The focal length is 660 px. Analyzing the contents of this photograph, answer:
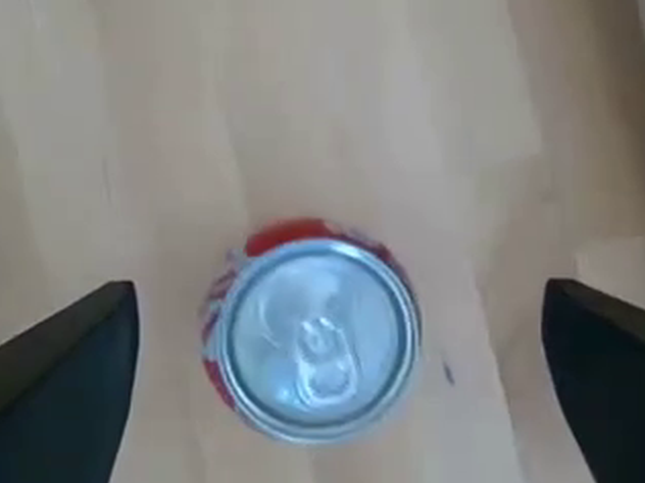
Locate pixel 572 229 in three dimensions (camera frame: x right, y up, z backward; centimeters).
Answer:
(11.6, 0.6, -31.5)

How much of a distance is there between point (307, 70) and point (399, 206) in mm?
75

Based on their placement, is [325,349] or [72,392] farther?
[325,349]

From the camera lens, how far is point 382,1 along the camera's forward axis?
0.302m

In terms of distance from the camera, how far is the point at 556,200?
31.3 cm

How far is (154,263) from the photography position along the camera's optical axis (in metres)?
0.292

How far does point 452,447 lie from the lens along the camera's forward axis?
0.309 m

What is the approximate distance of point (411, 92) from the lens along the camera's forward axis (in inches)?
11.99

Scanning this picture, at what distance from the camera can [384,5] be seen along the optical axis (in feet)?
0.992

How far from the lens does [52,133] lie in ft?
0.936

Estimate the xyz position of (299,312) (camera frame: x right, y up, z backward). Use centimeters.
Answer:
(-0.6, -1.9, -17.5)

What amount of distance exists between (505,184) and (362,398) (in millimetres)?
166

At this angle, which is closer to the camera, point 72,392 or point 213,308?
point 72,392

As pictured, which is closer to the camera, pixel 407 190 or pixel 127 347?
pixel 127 347

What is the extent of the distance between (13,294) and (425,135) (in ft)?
0.652

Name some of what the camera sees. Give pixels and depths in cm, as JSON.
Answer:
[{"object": "red can", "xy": [313, 339], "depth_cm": 17.6}]

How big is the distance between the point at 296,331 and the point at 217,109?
15.1cm

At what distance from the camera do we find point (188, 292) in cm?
29.4
